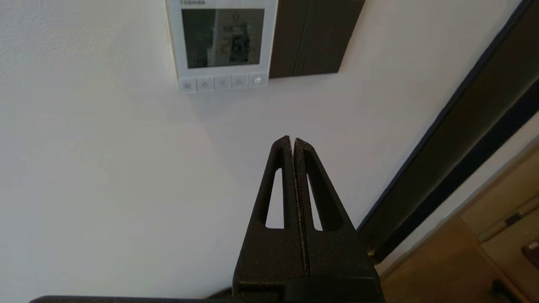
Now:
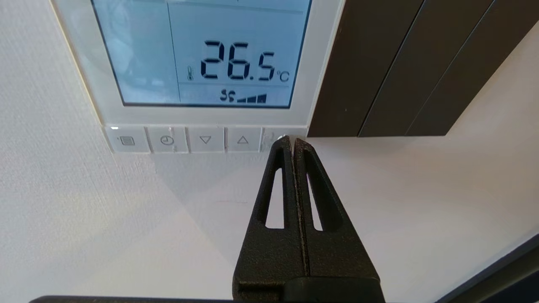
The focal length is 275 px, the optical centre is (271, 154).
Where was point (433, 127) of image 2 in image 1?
[331, 67]
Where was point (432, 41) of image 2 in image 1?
[317, 28]
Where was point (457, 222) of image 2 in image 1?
[365, 129]
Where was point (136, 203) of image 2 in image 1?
[184, 123]
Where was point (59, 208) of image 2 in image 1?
[144, 129]
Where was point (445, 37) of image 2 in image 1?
[322, 26]
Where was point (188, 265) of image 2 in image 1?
[208, 170]
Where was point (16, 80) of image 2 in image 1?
[143, 58]
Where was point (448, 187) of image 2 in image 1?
[352, 104]
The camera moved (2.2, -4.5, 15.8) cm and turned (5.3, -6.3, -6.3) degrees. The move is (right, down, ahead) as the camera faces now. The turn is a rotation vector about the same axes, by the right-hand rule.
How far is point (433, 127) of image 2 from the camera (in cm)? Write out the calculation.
Match in image 1: (331, 67)
Lens distortion: small
Corrected for the turn = (331, 67) rotated by (-5.3, 6.3, 6.3) degrees = (370, 101)
Shift in x = 370 - 433 = -63 px
Pixels from centre = 370 - 271 = 99 px
Depth = (focal length × move right - pixels from centre × move ahead) / shift = (275 × 2.2 - 99 × 15.8) / (-63) = (605 - 1564.2) / (-63) = -959.2 / (-63) = 15.2 cm
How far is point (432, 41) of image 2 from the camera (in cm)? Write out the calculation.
Match in image 1: (317, 28)
Lens distortion: small
Corrected for the turn = (317, 28) rotated by (-5.3, 6.3, 6.3) degrees = (359, 62)
Shift in x = 359 - 432 = -73 px
Pixels from centre = 359 - 271 = 88 px
Depth = (focal length × move right - pixels from centre × move ahead) / shift = (275 × 2.2 - 88 × 15.8) / (-73) = (605 - 1390.4) / (-73) = -785.4 / (-73) = 10.8 cm
